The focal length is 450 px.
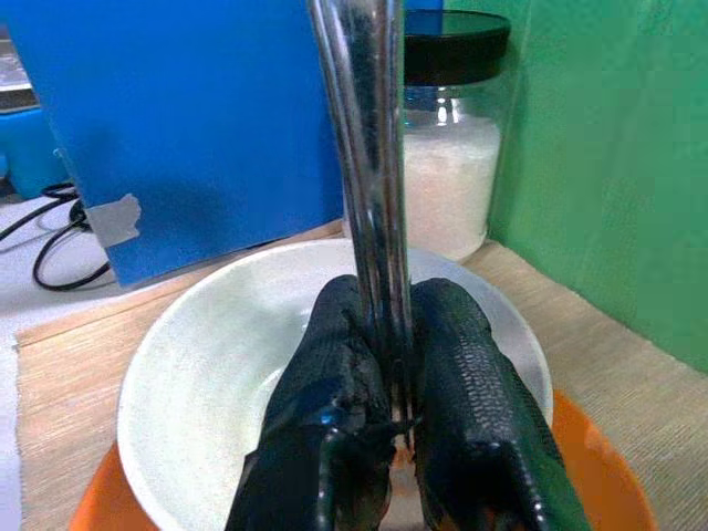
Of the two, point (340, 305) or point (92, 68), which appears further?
point (92, 68)

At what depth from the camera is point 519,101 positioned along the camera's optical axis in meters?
0.272

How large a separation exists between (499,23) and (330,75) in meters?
0.222

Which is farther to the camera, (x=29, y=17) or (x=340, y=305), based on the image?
(x=29, y=17)

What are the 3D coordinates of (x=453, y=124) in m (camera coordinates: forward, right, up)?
(0.249, 0.056, 0.076)

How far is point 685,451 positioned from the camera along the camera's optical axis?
0.698 feet

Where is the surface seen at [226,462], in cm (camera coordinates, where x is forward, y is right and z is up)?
(18.4, -5.3, -8.4)

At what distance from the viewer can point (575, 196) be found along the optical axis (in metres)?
0.259

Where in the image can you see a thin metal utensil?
[371,166]

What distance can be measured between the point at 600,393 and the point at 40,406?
12.07 inches

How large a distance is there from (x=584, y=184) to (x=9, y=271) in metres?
0.428

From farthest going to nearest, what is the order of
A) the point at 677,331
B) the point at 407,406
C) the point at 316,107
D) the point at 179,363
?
1. the point at 316,107
2. the point at 677,331
3. the point at 179,363
4. the point at 407,406

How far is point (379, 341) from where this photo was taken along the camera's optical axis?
0.237 feet

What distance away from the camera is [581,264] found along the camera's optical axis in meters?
0.270

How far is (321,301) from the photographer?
84 millimetres

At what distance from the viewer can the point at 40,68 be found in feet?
0.755

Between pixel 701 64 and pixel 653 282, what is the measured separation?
10.6cm

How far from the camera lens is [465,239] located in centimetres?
29.2
